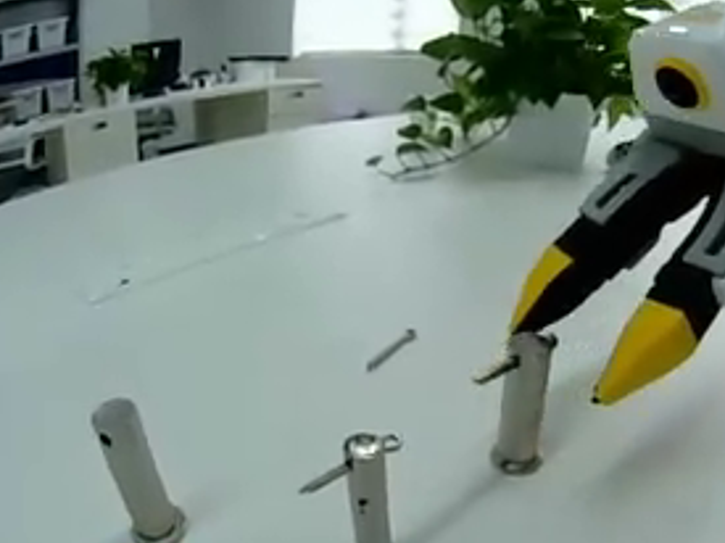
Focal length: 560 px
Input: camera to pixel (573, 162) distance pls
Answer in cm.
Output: 85.3 cm
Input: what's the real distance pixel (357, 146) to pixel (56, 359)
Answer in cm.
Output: 75.9 cm
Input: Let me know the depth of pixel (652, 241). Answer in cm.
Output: 24.7 cm
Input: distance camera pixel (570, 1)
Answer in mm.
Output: 785 mm
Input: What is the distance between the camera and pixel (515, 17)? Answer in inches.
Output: 30.7 in
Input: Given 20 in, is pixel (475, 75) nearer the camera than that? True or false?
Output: false
